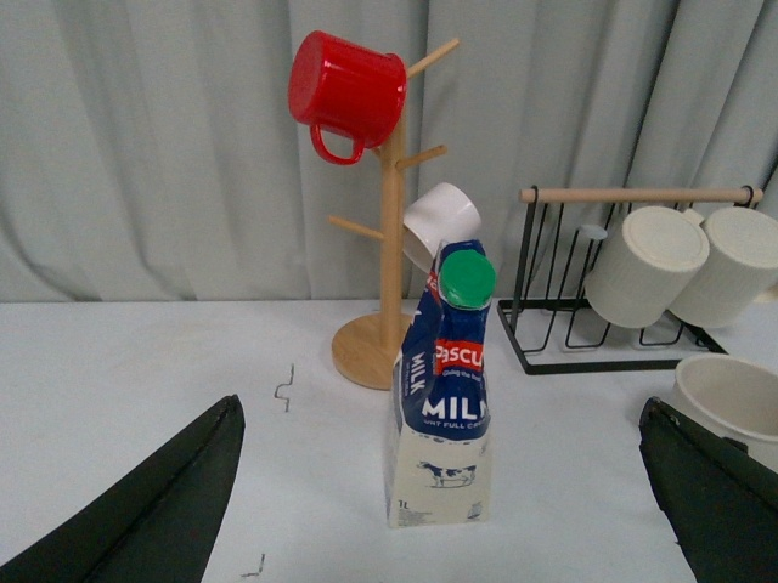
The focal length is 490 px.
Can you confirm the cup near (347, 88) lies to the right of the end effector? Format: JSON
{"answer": false}
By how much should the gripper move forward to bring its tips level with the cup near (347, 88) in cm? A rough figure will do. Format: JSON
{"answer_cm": 30}
